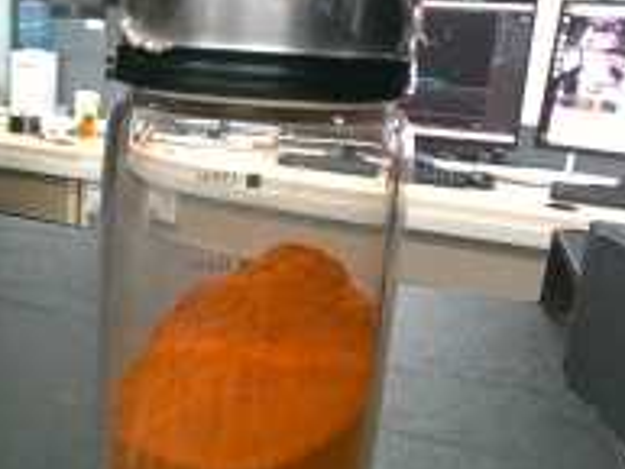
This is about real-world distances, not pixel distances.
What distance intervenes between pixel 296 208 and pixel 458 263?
4.464 ft

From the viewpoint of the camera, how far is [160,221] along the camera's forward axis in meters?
0.122

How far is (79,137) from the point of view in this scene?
1.792 metres

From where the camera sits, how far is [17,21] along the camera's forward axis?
13.774 ft

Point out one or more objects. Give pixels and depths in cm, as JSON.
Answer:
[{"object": "orange jar", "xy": [254, 279], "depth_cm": 12.2}]

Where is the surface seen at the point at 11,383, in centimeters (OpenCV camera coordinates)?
(-8.3, 4.2, 18.7)

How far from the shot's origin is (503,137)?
1975 mm

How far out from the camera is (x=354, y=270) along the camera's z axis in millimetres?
129

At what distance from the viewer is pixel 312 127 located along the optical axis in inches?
4.70

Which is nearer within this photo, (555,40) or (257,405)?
(257,405)

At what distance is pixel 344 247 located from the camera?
12.7 cm

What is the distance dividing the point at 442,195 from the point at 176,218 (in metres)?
1.482

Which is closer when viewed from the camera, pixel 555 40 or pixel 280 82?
pixel 280 82

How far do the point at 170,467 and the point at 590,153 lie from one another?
74.17 inches

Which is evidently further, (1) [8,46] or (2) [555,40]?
(1) [8,46]

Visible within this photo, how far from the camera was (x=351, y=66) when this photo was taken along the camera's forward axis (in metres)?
0.117

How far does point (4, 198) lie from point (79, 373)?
1.631 meters

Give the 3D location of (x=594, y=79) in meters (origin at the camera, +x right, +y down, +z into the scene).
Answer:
(0.683, -0.388, 1.869)
